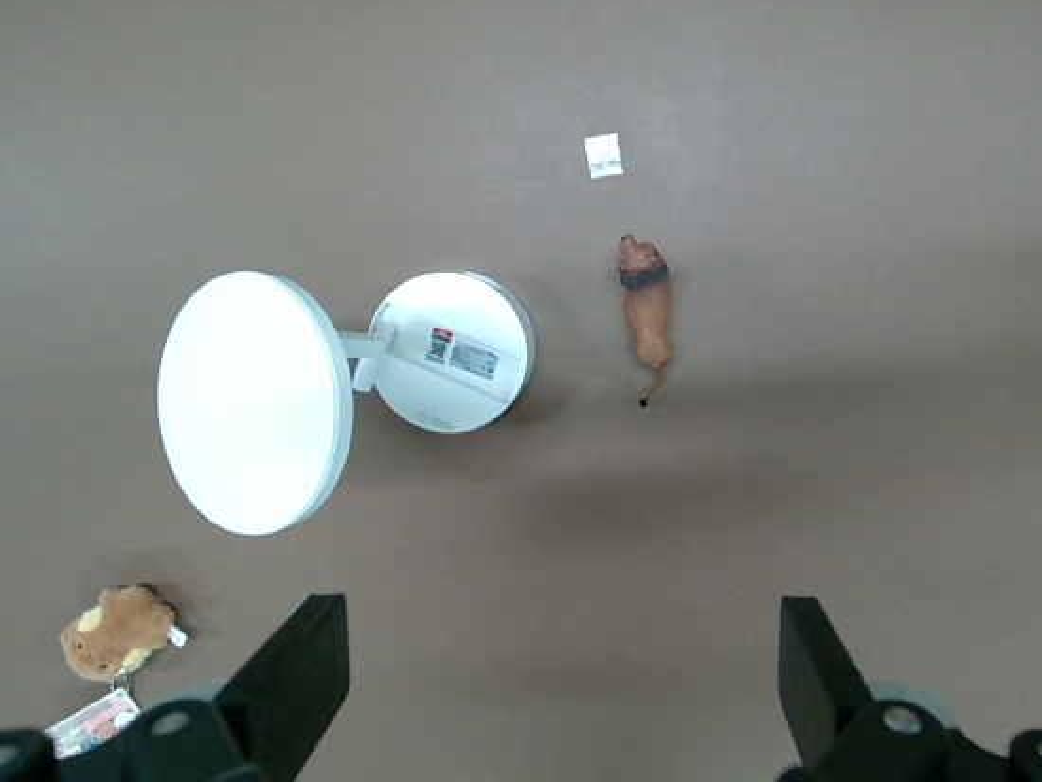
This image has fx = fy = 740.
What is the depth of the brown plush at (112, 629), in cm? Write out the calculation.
Physical size ≈ 5.8 cm
Edge pixels: (91, 608), (143, 660)
Size in pixels = √((143 − 91)² + (660 − 608)²) = 74 px
Depth = focal length × physical size / size in pixels = 740 × 5.8 / 74 = 58.0 cm
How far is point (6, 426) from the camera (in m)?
0.59
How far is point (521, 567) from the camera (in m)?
0.58
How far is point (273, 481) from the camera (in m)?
0.32
